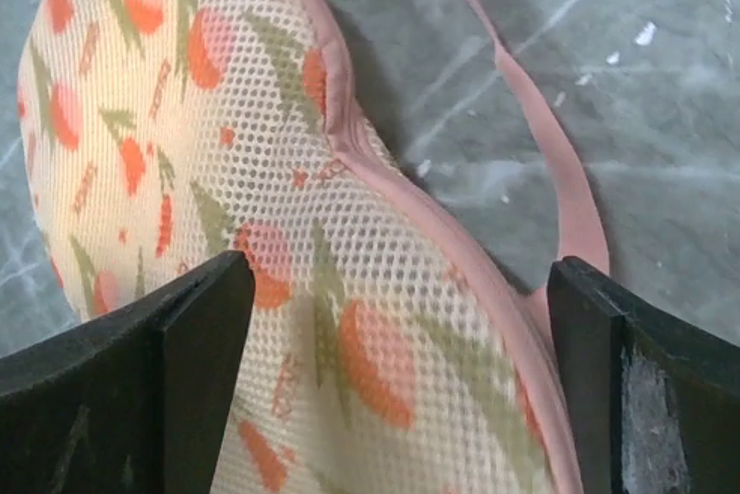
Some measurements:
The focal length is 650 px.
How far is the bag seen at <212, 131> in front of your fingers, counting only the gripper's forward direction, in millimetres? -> roughly 60 millimetres
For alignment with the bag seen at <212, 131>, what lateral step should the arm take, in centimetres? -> 5.9 centimetres to the left
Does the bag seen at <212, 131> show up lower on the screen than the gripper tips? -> no
